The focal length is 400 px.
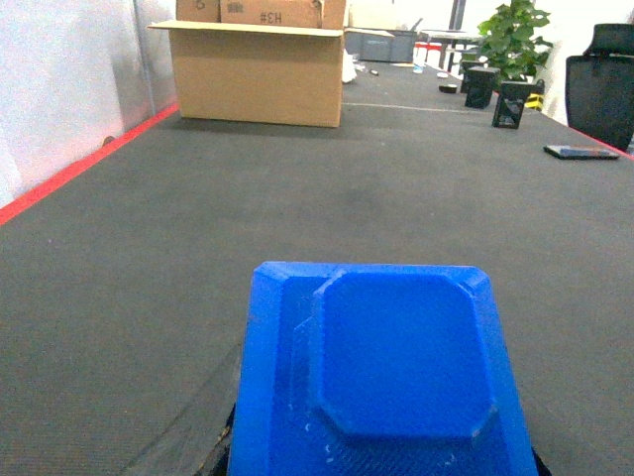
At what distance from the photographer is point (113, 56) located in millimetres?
936

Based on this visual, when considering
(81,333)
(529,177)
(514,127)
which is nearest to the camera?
(81,333)

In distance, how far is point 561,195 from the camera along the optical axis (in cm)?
79.4

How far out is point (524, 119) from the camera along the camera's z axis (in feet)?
4.526

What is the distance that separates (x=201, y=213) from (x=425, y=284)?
61.4 cm

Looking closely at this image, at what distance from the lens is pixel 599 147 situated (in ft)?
3.621

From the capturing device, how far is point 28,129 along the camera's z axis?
2.244 ft

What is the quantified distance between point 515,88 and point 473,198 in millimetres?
644

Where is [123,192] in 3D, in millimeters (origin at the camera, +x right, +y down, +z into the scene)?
(-353, -97, 694)

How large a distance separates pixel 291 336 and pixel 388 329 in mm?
16

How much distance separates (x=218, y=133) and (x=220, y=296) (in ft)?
2.242

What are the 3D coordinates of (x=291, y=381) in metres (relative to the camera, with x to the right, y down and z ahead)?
(-0.005, 0.021, 0.063)

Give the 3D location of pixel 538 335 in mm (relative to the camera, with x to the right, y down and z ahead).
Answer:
(228, 94, 430)

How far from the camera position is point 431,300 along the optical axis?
68 mm

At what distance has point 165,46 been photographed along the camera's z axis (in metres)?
1.234

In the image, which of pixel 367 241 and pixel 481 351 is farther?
pixel 367 241

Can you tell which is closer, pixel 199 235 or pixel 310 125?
pixel 199 235

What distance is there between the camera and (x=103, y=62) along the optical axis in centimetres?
90.0

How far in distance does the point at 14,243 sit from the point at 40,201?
140 mm

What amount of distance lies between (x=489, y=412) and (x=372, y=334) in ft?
0.070

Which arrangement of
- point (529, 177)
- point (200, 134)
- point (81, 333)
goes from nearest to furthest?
1. point (81, 333)
2. point (529, 177)
3. point (200, 134)

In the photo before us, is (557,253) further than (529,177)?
No

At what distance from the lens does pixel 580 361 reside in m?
0.400
